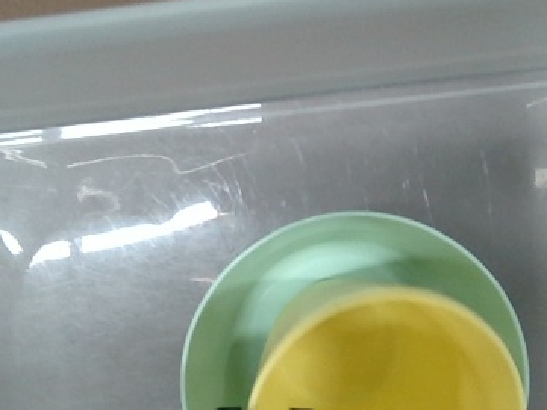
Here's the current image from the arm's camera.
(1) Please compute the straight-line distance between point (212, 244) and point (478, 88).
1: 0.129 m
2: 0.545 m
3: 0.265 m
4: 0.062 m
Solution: 1: 0.129 m
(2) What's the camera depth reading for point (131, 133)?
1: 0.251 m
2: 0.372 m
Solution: 1: 0.251 m
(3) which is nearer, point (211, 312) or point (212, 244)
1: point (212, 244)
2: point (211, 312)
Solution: 2: point (211, 312)
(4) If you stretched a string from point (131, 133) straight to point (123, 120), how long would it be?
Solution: 0.006 m
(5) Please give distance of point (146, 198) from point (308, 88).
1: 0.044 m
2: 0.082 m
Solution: 2: 0.082 m
